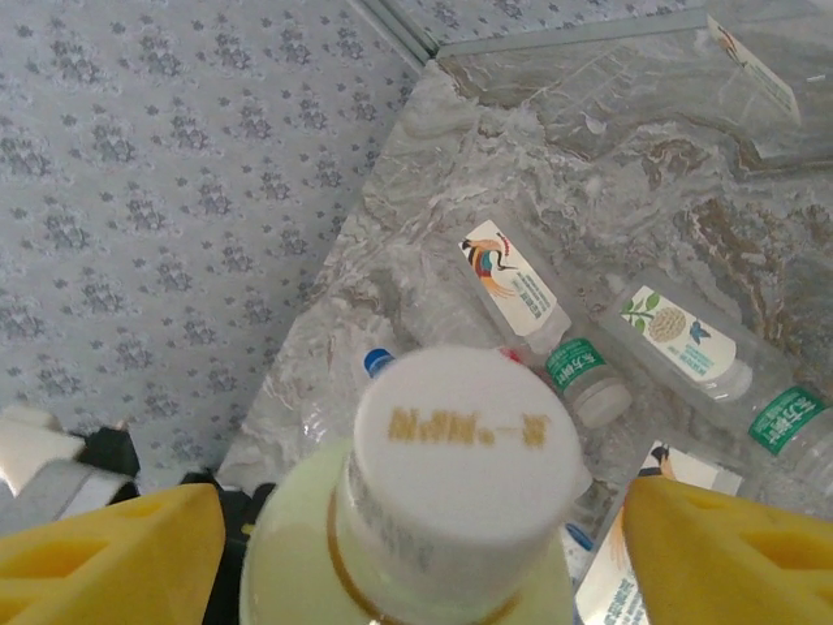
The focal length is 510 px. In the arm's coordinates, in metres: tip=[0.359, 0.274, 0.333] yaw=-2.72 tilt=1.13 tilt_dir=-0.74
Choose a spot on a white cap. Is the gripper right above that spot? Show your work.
White cap: pixel (470, 436)
Going straight down, the gripper lands at: (761, 576)
Error right in the picture ~ 0.026 m (measured parallel to the ground, though from here the point appears left of the landing spot)
Error up in the picture ~ 0.002 m
Picture right, in the arm's axes = (cos(yaw), sin(yaw)) = (cos(-2.72), sin(-2.72)) = (-0.912, -0.409)
Picture up, in the arm's axes = (-sin(yaw), cos(yaw)) = (0.409, -0.912)
Move = error right * picture right + error up * picture up = 0.026 * (-0.912, -0.409) + 0.002 * (0.409, -0.912) = (-0.023, -0.012) m
New position = tip + move = (0.359, 0.274) + (-0.023, -0.012) = (0.336, 0.262) m
Distance to move = sqrt((-0.023)**2 + (-0.012)**2) = 0.026 m
Lined up (within 0.02 m)? 0.026 >= 0.02, so no
